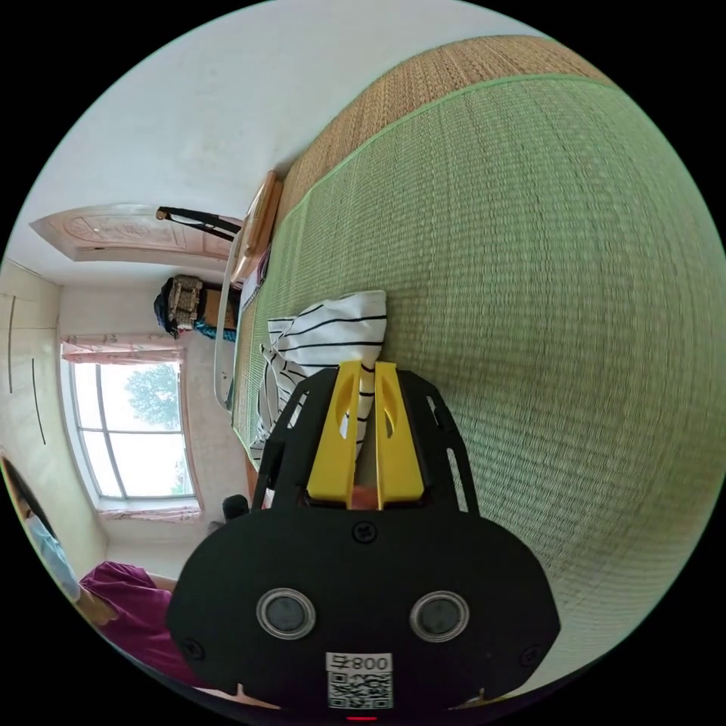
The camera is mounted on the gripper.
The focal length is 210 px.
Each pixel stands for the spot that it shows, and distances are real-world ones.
point-to-point distance pixel [203, 370]–pixel [292, 193]	303.3 cm
point-to-point distance pixel [460, 351]–pixel [520, 304]	5.5 cm
point-to-point distance pixel [524, 300]–pixel [497, 503]	14.2 cm
